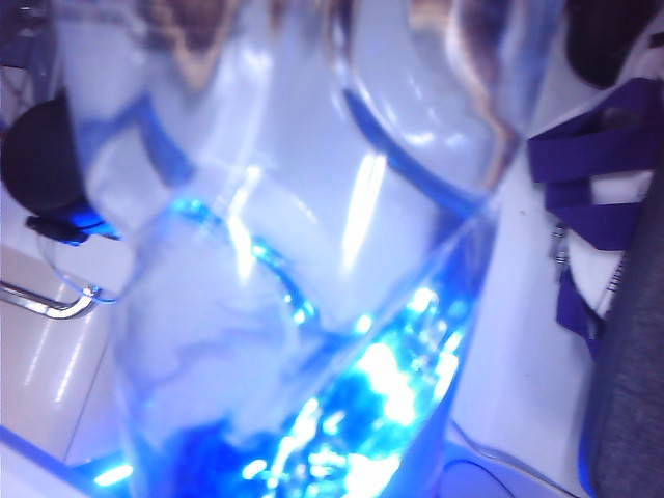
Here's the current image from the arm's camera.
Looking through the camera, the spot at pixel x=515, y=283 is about 377 millimetres away.
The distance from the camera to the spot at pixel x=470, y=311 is 358 millimetres.
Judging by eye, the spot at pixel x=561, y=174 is 356 millimetres from the camera.
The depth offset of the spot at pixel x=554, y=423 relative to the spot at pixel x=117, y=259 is -78 millimetres.
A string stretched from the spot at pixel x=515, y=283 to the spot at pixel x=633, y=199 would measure 101 millimetres.
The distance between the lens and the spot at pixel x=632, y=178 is 333 millimetres.
